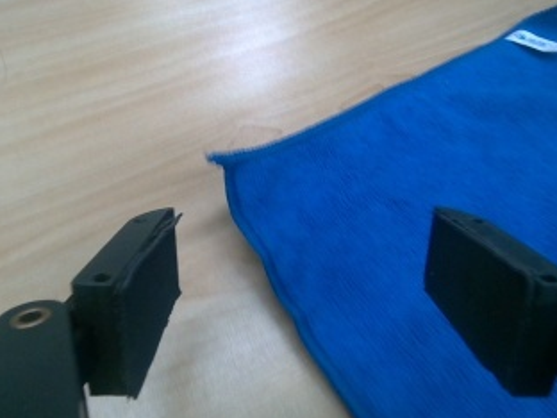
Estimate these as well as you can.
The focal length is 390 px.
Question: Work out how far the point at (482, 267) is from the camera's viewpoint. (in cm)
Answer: The camera is 8.3 cm from the point at (482, 267).

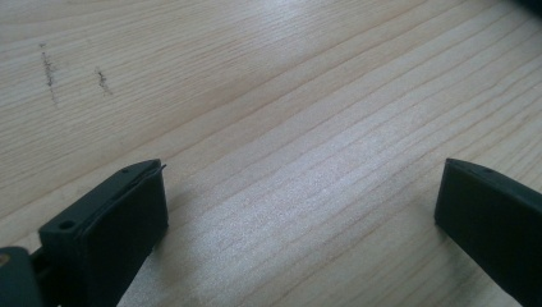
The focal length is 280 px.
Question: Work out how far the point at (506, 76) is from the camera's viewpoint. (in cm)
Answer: The camera is 12.3 cm from the point at (506, 76).

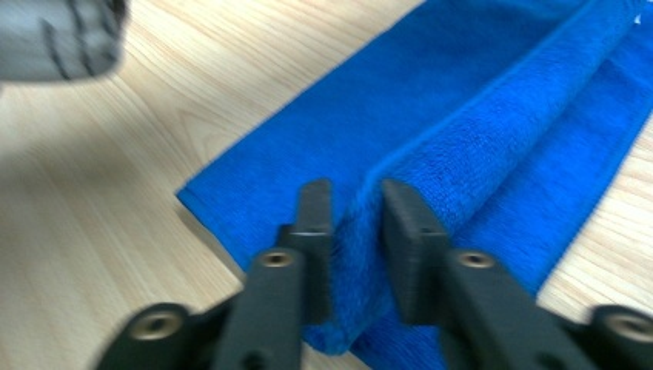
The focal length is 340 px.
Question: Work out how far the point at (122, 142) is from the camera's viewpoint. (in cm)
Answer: The camera is 19.1 cm from the point at (122, 142).

